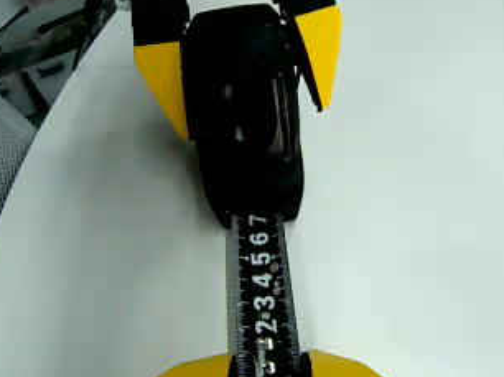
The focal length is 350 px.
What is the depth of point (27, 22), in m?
0.87
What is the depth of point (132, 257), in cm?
16.5
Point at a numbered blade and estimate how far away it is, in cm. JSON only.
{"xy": [262, 305], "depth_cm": 12.9}
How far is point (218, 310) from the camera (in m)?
0.14
